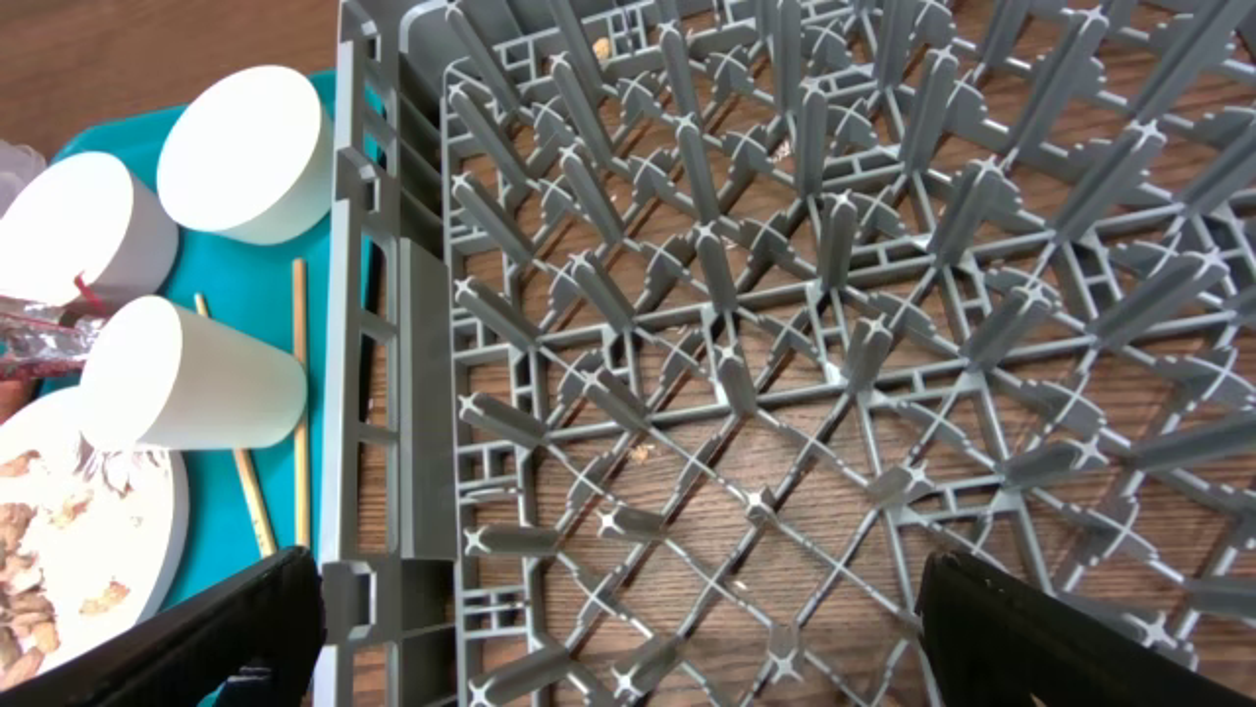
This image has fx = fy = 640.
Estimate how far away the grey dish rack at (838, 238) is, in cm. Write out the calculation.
Actual span ≈ 37.2 cm
Opposite edges: (328, 352), (1239, 352)
Span in the image = 1239 − 328 = 911 px
Distance = focal length × actual span ÷ span in the image = 640 × 37.2 ÷ 911 = 26.1 cm
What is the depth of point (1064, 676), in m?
0.066
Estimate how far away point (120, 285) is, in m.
0.404
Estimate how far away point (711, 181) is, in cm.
29.8
